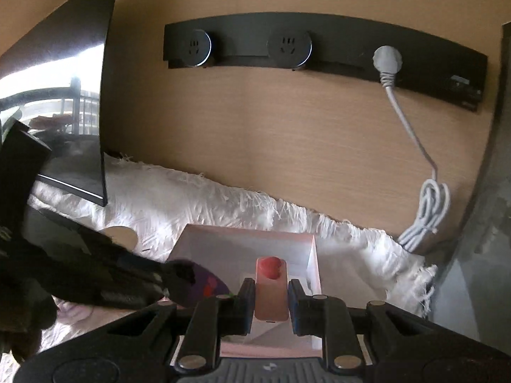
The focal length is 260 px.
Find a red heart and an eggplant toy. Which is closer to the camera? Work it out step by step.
Red heart: pixel (271, 266), depth: about 13.2 cm
Eggplant toy: pixel (209, 282), depth: about 26.9 cm
Depths: 13.2 < 26.9
Closer to the camera: red heart
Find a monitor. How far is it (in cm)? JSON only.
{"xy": [65, 101], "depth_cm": 32.7}
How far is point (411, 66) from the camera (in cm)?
24.7
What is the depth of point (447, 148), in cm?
28.9
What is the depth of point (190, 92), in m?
0.392
